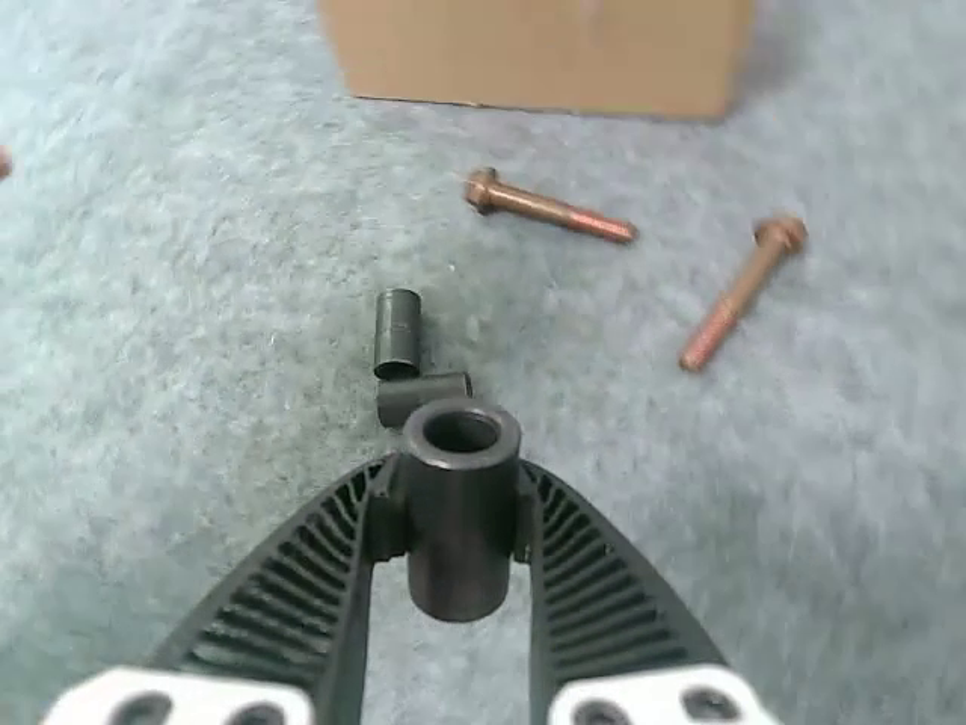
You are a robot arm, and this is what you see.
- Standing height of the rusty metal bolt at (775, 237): 1.6 centimeters.
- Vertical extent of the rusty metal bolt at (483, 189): 1.6 centimeters.
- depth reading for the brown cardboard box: 29.0 centimeters.
